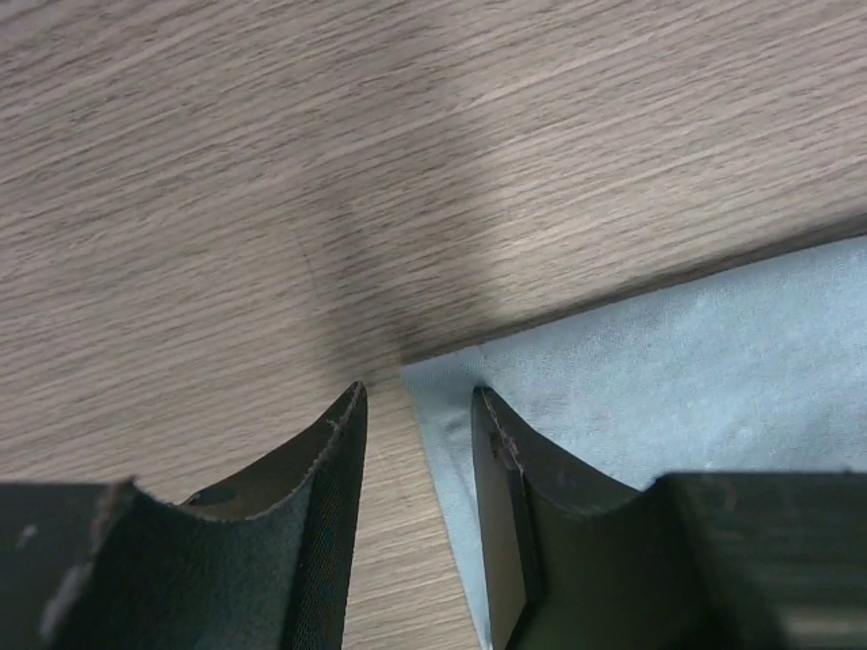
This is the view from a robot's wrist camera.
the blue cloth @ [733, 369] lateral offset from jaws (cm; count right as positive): +8.9
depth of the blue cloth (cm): 15.0
